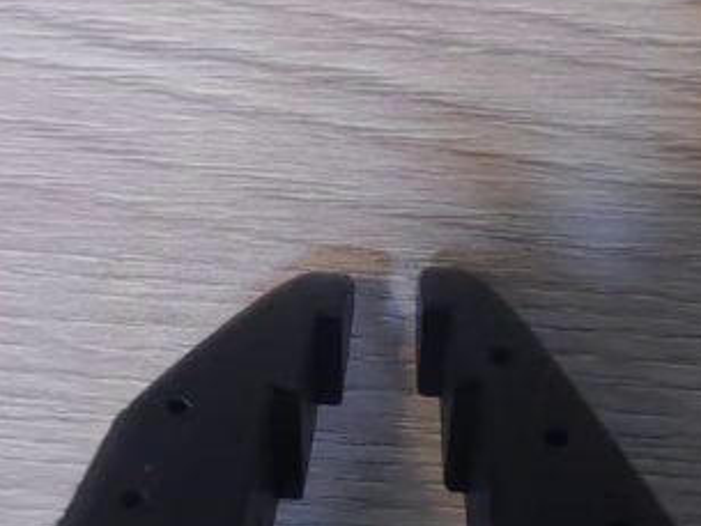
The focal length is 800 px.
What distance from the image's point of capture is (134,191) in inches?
3.83

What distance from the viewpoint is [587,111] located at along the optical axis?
9.9 cm

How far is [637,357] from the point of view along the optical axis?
10.7 cm

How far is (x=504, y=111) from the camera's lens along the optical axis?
0.322 feet

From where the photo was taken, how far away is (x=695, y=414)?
0.357ft

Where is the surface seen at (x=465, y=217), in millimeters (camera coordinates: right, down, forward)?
(14, -6, 101)

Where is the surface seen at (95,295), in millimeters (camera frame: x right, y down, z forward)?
(-32, 4, 100)

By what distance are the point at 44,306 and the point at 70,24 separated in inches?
1.39

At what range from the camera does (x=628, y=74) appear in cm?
9.8

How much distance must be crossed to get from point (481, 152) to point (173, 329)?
1.76 inches

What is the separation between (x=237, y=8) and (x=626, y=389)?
0.229 ft

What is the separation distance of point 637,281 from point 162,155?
0.204 ft

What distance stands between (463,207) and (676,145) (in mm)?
27

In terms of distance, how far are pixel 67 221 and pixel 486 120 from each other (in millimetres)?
53

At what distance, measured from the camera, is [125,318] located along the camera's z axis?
0.330 ft

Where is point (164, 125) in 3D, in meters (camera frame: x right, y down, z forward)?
(-0.023, -0.017, 0.096)

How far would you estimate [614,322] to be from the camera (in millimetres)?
105

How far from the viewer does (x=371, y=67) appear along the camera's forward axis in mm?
96
